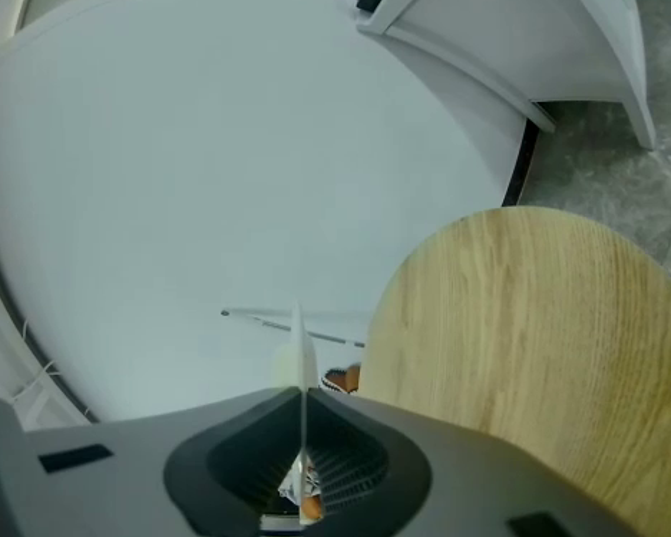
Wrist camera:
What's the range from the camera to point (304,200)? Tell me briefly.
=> Measured from the camera, point (304,200) is 66 cm away.
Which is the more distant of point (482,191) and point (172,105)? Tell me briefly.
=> When point (482,191) and point (172,105) are compared by camera distance, the farther is point (482,191).
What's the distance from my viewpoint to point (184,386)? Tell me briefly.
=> The distance from the camera to point (184,386) is 96 cm.
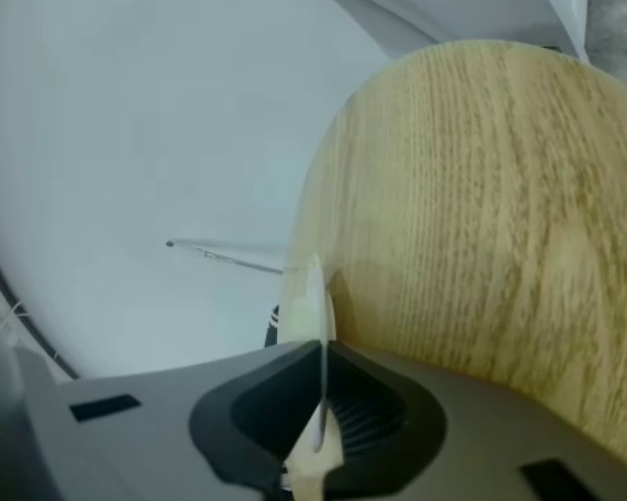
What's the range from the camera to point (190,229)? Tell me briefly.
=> Measured from the camera, point (190,229) is 77 cm away.
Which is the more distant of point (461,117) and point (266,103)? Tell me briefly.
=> When point (461,117) and point (266,103) are compared by camera distance, the farther is point (266,103).
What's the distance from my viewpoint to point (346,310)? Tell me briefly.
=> The distance from the camera to point (346,310) is 15 cm.
